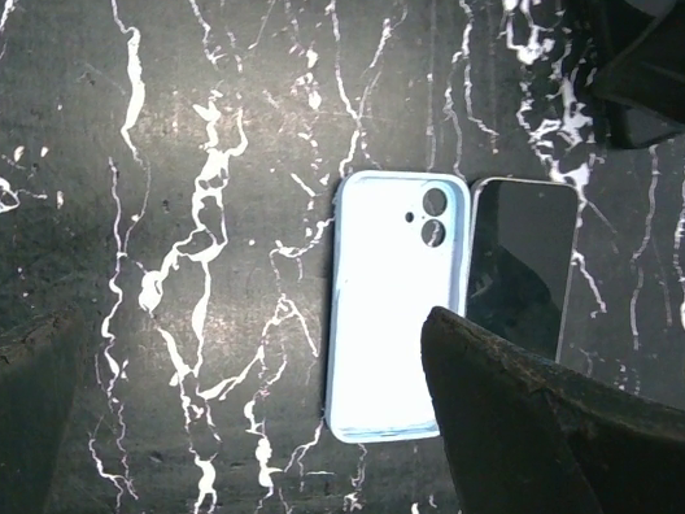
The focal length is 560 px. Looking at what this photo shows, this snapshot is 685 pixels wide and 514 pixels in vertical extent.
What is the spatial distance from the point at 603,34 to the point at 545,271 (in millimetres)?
142

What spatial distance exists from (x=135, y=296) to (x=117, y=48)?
0.402 ft

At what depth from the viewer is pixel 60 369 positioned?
123 mm

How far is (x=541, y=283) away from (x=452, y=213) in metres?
0.073

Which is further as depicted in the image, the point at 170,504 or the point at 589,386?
the point at 170,504

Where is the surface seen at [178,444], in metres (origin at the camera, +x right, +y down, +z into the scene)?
(-0.088, 0.101, 0.293)

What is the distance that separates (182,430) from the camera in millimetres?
293

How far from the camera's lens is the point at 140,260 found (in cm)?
27.3

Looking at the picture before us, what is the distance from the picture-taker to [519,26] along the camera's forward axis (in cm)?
33.6

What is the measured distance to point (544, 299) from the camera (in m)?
0.357

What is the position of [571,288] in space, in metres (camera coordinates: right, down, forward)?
(0.141, 0.020, 0.374)

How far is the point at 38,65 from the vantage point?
0.244 m

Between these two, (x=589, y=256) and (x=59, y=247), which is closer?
(x=59, y=247)

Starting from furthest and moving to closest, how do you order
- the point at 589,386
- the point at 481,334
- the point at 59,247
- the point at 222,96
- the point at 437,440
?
the point at 437,440, the point at 222,96, the point at 59,247, the point at 481,334, the point at 589,386

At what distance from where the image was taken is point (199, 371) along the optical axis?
0.958ft

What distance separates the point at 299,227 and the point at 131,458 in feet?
0.497

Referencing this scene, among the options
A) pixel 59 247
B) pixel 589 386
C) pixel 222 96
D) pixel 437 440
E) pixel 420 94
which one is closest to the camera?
pixel 589 386

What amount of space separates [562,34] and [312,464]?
0.951 feet

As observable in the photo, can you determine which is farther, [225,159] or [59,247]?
[225,159]

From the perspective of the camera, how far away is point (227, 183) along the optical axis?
0.935ft

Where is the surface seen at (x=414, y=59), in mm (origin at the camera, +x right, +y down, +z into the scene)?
(38, -109, 314)

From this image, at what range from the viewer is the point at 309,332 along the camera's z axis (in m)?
0.312

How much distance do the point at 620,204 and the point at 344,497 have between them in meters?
0.249
